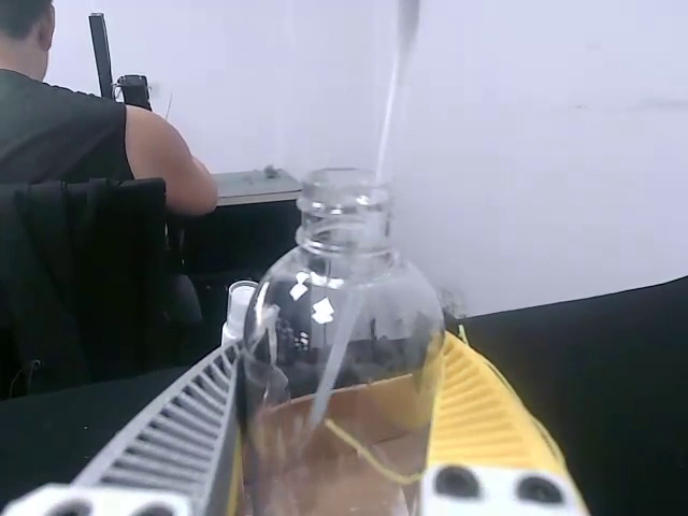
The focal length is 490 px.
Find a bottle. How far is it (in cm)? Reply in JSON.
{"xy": [345, 328], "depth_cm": 9.8}
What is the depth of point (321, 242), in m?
0.101
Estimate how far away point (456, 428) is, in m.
0.093
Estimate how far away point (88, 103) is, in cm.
66.4
